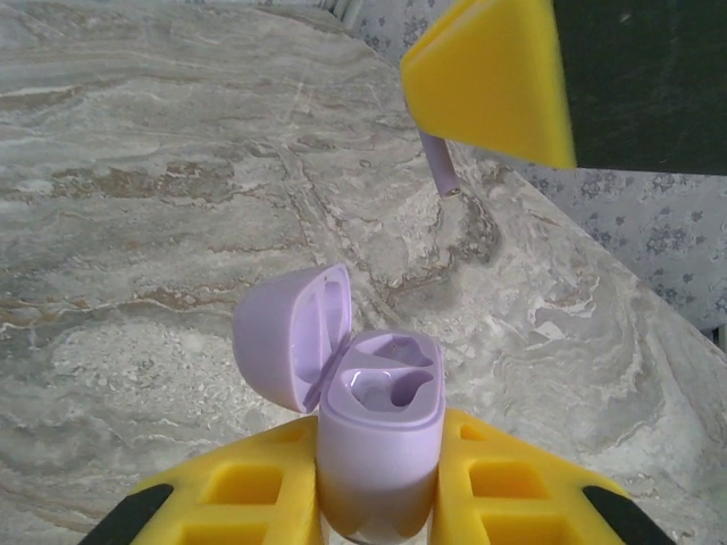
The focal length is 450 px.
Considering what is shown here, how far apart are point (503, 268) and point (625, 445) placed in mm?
178

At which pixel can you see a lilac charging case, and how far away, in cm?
(382, 422), 6.1 cm

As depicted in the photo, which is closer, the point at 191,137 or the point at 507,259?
the point at 191,137

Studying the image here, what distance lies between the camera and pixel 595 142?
0.235 feet

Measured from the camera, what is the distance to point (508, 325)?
14.97 inches

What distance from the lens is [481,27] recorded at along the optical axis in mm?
68

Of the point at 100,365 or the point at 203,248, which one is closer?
the point at 100,365

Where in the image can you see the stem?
[442,168]

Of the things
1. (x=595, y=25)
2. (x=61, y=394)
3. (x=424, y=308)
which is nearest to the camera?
(x=595, y=25)

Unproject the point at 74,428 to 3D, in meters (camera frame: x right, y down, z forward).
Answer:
(-0.130, 0.071, 0.200)

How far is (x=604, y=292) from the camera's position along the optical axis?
0.492 metres

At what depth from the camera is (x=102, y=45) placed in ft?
1.207

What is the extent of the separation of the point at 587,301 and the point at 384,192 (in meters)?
0.244

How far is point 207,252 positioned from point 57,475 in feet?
0.479

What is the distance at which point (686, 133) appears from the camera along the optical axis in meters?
0.067

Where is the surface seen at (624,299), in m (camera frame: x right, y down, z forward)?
(0.298, 0.030, 0.502)

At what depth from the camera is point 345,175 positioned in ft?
1.339

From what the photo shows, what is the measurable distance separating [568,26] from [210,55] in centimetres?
44.6

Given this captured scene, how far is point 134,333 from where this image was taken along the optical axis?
0.238 metres
